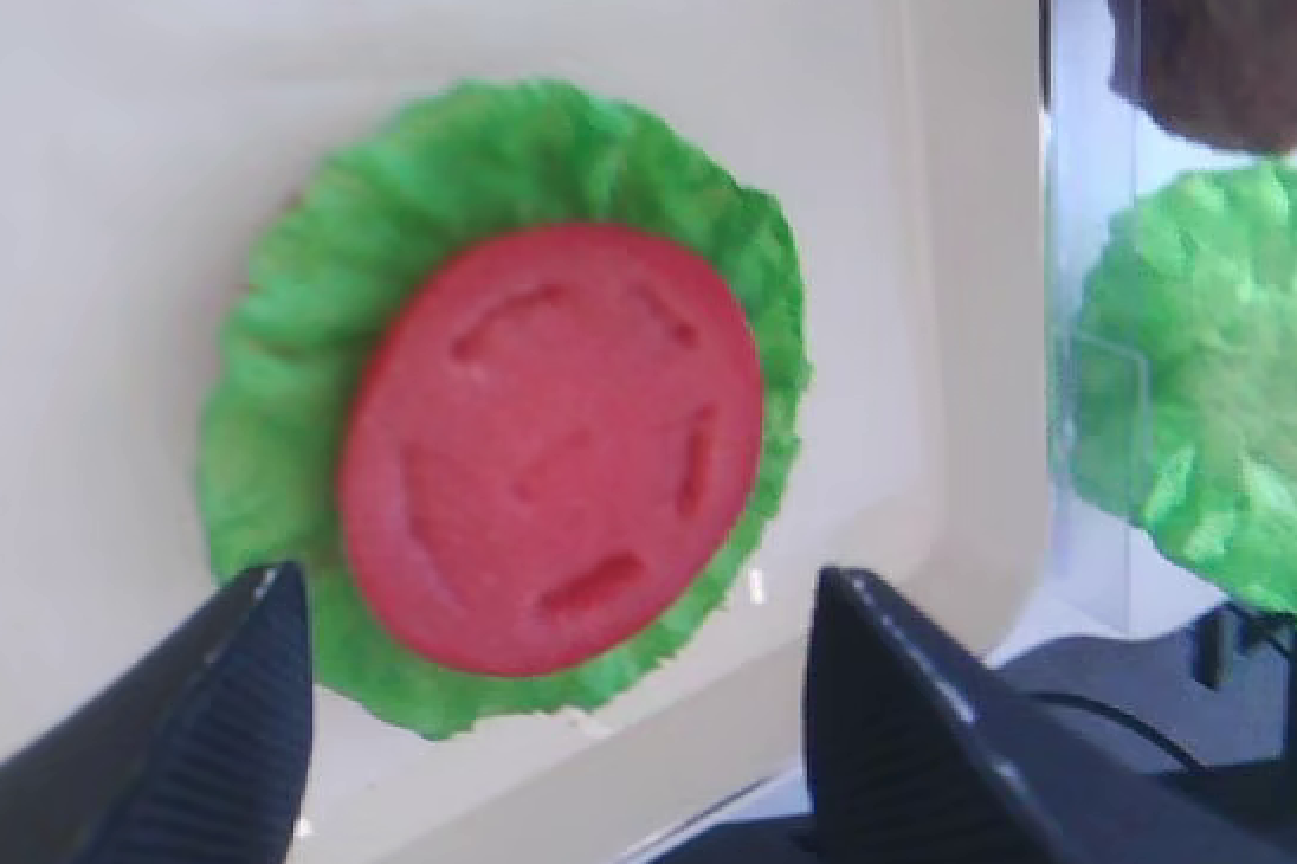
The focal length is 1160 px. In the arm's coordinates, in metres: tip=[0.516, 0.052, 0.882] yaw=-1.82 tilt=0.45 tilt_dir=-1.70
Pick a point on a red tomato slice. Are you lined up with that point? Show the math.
Red tomato slice: at (555, 434)
Where the gripper would land: (364, 398)
Gap right in the picture ≈ 0.030 m
Gap up in the picture ≈ -0.010 m
Picture right, in the arm's axes = (cos(yaw), sin(yaw)) = (cos(-1.82), sin(-1.82)) = (-0.247, -0.969)
Picture up, in the arm's axes = (-sin(yaw), cos(yaw)) = (0.969, -0.247)
Move = gap right × picture right + gap up × picture up = 0.030 × (-0.247, -0.969) + (-0.010) × (0.969, -0.247) = (-0.017, -0.027) m
Target = tip + move = (0.516, 0.052) + (-0.017, -0.027) = (0.499, 0.025) m
Distance to move = √((-0.017)² + (-0.027)²) = 0.032 m
Lined up (within 0.02 m)? 0.032 ≥ 0.02, so no
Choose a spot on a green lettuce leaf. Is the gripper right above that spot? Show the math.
Green lettuce leaf: at (474, 162)
Where the gripper would land: (364, 398)
Gap right in the picture ≈ 0.021 m
Gap up in the picture ≈ 0.034 m
Picture right, in the arm's axes = (cos(yaw), sin(yaw)) = (cos(-1.82), sin(-1.82)) = (-0.247, -0.969)
Picture up, in the arm's axes = (-sin(yaw), cos(yaw)) = (0.969, -0.247)
Move = gap right × picture right + gap up × picture up = 0.021 × (-0.247, -0.969) + 0.034 × (0.969, -0.247) = (0.028, -0.029) m
Target = tip + move = (0.516, 0.052) + (0.028, -0.029) = (0.544, 0.023) m
Distance to move = √(0.028² + (-0.029)²) = 0.040 m
Lined up (within 0.02 m)? 0.040 ≥ 0.02, so no
